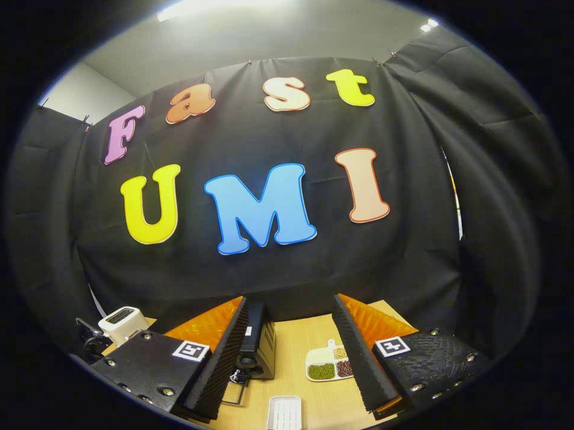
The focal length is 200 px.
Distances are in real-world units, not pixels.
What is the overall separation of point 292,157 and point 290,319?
26.72 inches

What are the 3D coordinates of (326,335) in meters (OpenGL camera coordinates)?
(0.130, -0.439, -0.496)

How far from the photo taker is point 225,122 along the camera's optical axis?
63.7 centimetres

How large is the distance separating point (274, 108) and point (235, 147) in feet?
0.823

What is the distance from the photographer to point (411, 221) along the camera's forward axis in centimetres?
65.7

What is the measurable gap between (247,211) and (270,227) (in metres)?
0.098

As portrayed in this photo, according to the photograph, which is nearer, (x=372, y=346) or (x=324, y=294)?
(x=372, y=346)

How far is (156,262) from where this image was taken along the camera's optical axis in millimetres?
598

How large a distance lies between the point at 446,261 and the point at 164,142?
1.311 metres

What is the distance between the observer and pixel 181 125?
0.618 m

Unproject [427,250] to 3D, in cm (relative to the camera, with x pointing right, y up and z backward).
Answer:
(58.0, -16.1, -62.3)

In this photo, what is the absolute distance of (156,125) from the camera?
60.7 centimetres

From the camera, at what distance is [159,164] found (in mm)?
606

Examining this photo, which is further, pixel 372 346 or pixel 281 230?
pixel 281 230

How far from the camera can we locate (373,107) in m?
0.688

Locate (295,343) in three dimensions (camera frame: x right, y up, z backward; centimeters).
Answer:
(2.9, -46.3, -48.5)

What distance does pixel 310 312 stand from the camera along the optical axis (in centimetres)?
63.1

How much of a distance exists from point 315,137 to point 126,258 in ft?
3.147

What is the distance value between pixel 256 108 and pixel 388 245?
79.6 cm

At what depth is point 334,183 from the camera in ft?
2.172
